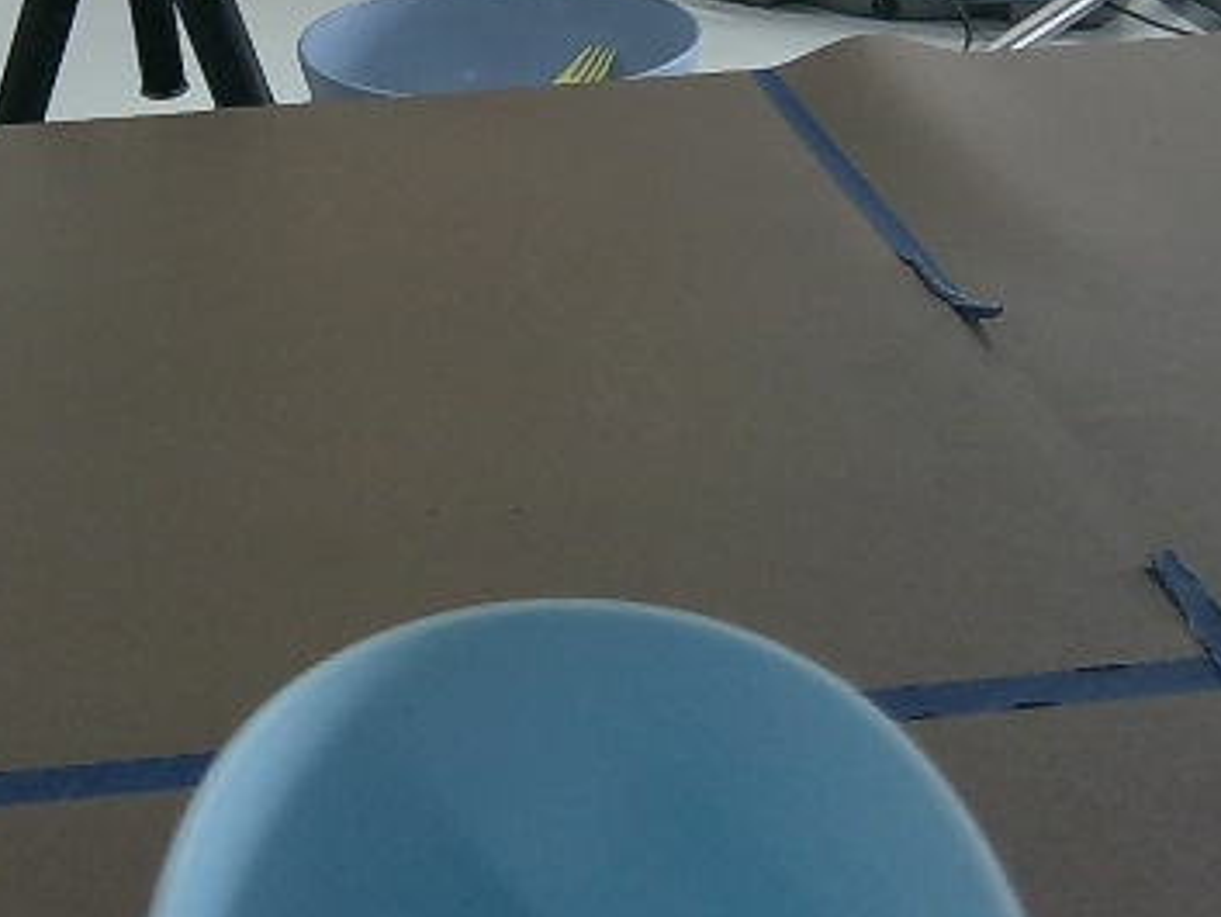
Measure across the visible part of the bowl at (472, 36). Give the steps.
Physical size: about 19.6 cm
Edge pixels: (299, 52), (691, 17)
Size in pixels = sqrt((691 - 299)^2 + (52 - 17)^2) = 394 px
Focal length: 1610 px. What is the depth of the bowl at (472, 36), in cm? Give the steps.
Distance from the camera = focal length * physical size / size in pixels = 1610 * 19.6 / 394 = 80.1 cm
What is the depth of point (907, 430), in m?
0.43
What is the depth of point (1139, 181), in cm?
56.8
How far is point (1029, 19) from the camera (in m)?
1.04
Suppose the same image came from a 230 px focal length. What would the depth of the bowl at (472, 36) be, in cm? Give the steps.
Distance from the camera = focal length * physical size / size in pixels = 230 * 19.6 / 394 = 11.4 cm
